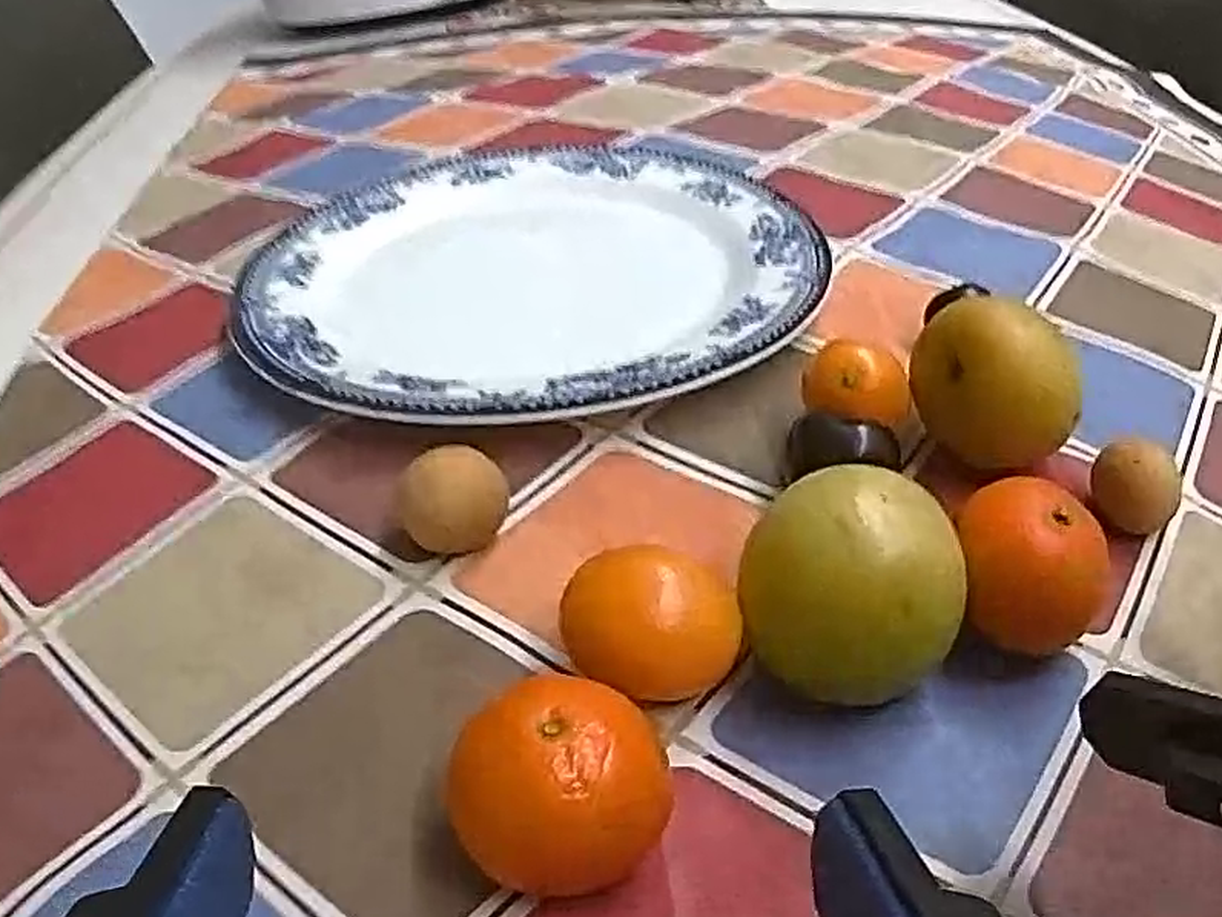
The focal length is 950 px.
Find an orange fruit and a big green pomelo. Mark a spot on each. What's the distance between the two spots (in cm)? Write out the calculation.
Orange fruit: pixel (562, 771), depth: about 15.2 cm
Big green pomelo: pixel (852, 576), depth: about 17.1 cm
Gap across the image: about 6.4 cm
Depth gap = 17.1 - 15.2 = 1.9 cm
Distance = sqrt(gap across the image^2 + depth gap^2) = sqrt(6.4^2 + 1.9^2) = 6.7 cm
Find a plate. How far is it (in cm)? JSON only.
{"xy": [485, 286], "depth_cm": 33.5}
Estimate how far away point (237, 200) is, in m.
0.445
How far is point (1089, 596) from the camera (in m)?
0.180
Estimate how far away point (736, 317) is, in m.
0.292
